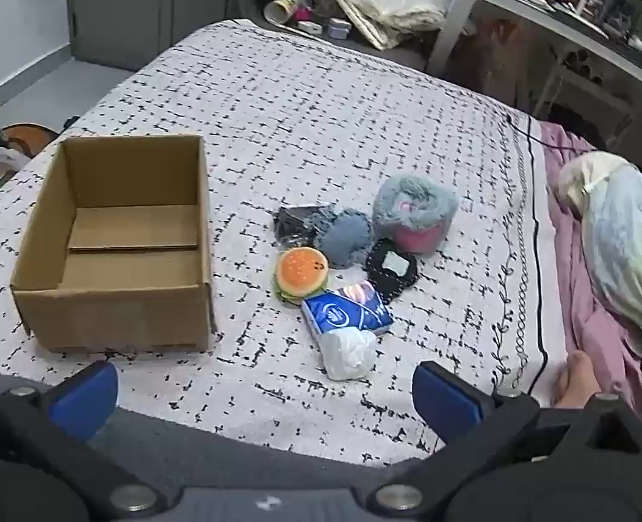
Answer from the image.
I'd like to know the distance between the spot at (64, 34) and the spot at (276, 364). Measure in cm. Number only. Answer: 177.7
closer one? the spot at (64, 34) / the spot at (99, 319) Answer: spot at (99, 319)
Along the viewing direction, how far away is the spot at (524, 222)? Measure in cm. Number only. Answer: 59.5
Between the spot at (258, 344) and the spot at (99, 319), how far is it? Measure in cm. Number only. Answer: 14.3
